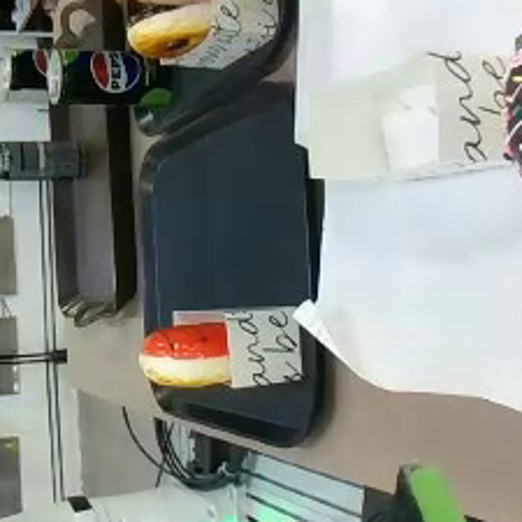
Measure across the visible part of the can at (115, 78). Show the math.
True size ~ 11.7 cm
Opposite edges: (49, 78), (168, 78)
Size in the image = 168 - 49 = 119 px
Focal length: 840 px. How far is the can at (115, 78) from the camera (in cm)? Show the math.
Distance from the camera = focal length * true size / size in the image = 840 * 11.7 / 119 = 82.6 cm
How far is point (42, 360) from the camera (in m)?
4.40
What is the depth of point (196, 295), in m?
0.76
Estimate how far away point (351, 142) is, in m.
0.43
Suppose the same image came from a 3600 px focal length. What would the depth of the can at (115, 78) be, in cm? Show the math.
Distance from the camera = focal length * true size / size in the image = 3600 * 11.7 / 119 = 353.9 cm
